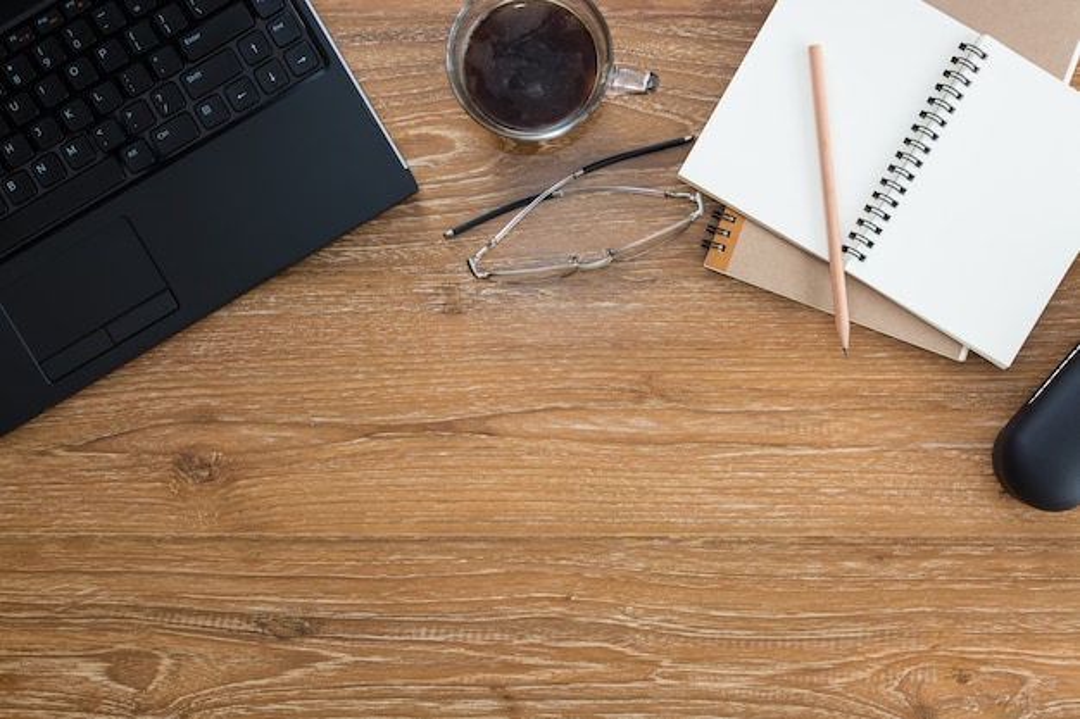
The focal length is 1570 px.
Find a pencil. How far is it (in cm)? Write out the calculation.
Position in the image: (830, 193)
Endpoints: (816, 45), (844, 352)
Size in the image = √((844 - 816)² + (352 - 45)²) = 308 px
Actual size ≈ 17.2 cm
Depth = focal length × actual size / size in the image = 1570 × 17.2 / 308 = 87.7 cm
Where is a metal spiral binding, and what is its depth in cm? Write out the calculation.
Position in the image: (915, 149)
Endpoints: (851, 256), (975, 45)
Size in the image = √((975 - 851)² + (256 - 45)²) = 245 px
Actual size ≈ 13.7 cm
Depth = focal length × actual size / size in the image = 1570 × 13.7 / 245 = 87.8 cm
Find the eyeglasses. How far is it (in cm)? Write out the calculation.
Position in the image: (565, 192)
Endpoints: (468, 261), (696, 192)
Size in the image = √((696 - 468)² + (261 - 192)²) = 238 px
Actual size ≈ 13.6 cm
Depth = focal length × actual size / size in the image = 1570 × 13.6 / 238 = 89.7 cm
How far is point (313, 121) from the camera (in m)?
0.880
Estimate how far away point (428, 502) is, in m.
0.904
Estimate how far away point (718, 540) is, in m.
0.897
